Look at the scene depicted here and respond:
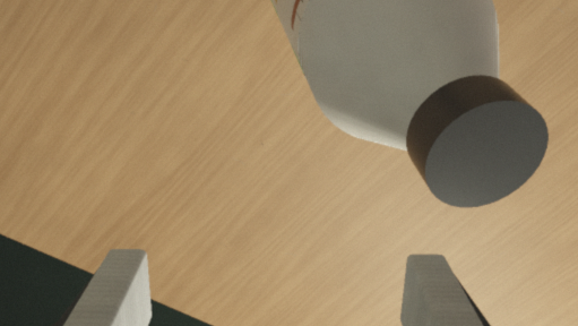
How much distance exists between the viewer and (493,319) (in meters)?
0.484

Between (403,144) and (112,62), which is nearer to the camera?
(403,144)

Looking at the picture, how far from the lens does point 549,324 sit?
502 millimetres

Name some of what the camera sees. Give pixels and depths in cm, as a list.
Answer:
- bottle (414, 73): 14.0 cm

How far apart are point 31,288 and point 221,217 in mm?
407

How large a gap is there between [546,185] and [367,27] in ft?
0.997

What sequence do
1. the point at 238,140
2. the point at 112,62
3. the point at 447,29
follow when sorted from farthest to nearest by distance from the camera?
the point at 238,140 → the point at 112,62 → the point at 447,29

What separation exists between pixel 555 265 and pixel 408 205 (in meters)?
0.162

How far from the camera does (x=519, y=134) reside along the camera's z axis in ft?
0.414

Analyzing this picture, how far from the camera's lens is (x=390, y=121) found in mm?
148

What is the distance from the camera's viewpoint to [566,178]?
0.399 metres

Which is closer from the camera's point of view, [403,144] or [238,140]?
[403,144]

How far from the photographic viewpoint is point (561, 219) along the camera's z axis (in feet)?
1.389

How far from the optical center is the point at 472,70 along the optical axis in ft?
0.452

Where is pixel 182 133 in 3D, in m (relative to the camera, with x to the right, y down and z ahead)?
(-0.063, -0.018, 0.324)

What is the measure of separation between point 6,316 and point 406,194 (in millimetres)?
478

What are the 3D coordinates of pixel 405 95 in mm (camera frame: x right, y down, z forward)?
(30, -17, 141)

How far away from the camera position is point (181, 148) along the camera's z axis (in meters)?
0.330
